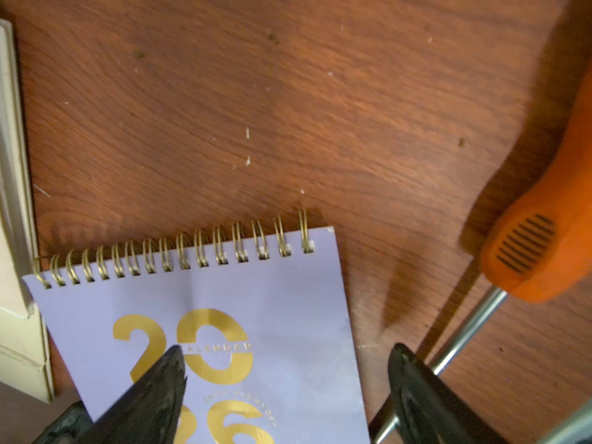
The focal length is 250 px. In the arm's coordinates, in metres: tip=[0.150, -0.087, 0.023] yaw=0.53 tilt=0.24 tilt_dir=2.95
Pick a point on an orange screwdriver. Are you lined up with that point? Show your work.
Orange screwdriver: pixel (551, 236)
Going straight down, the gripper lands at: (297, 333)
Gap right in the image ≈ 0.069 m
Gap up in the image ≈ 0.053 m
Image right, in the arm's axes = (cos(yaw), sin(yaw)) = (cos(0.53), sin(0.53)) = (0.863, 0.506)
Image up, in the arm's axes = (-sin(yaw), cos(yaw)) = (-0.506, 0.863)
Move = gap right · image right + gap up · image up = 0.069 · (0.863, 0.506) + 0.053 · (-0.506, 0.863) = (0.033, 0.081) m
New position = tip + move = (0.150, -0.087) + (0.033, 0.081) = (0.183, -0.006) m
Length of the move = √(0.033² + 0.081²) = 0.087 m
Lined up (within 0.02 m)? 0.087 ≥ 0.02, so no
